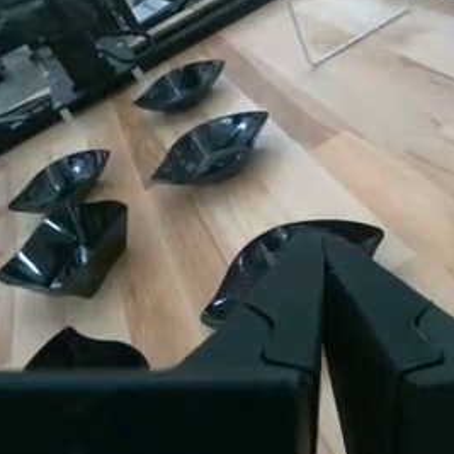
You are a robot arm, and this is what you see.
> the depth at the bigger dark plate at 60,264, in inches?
17.5 inches
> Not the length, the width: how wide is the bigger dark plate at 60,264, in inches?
3.6 inches
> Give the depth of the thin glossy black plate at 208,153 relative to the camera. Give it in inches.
18.7 inches
